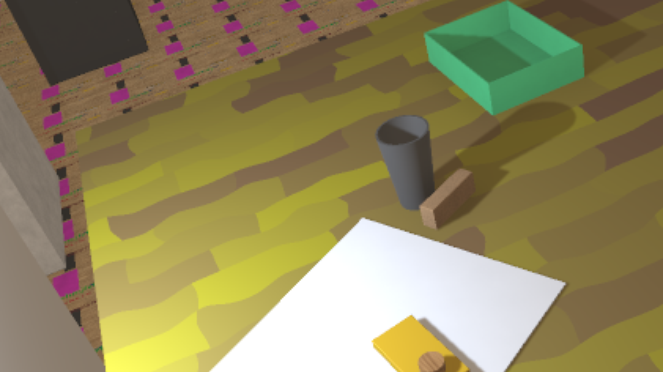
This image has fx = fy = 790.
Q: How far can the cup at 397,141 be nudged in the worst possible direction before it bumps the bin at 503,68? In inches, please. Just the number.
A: 7.1
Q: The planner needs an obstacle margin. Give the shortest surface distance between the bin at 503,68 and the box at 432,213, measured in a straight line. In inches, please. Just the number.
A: 6.8
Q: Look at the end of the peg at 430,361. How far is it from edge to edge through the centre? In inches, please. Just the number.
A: 1.1
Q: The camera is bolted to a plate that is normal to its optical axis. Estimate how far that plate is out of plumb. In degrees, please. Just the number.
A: 35
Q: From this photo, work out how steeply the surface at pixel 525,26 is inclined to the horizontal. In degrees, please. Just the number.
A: 89
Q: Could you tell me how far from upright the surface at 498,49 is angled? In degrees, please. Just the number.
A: 90
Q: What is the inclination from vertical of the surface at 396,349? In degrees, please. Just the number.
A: 89
